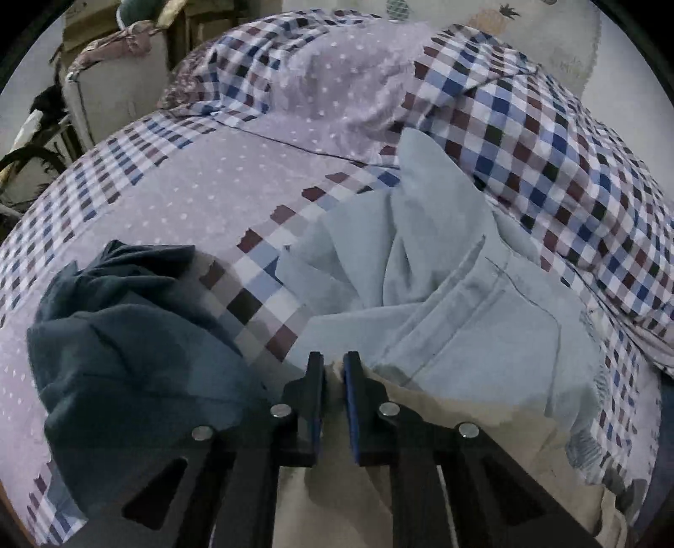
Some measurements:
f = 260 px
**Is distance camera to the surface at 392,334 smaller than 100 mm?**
no

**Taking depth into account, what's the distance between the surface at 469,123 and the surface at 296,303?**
312 mm

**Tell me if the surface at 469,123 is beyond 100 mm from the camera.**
yes

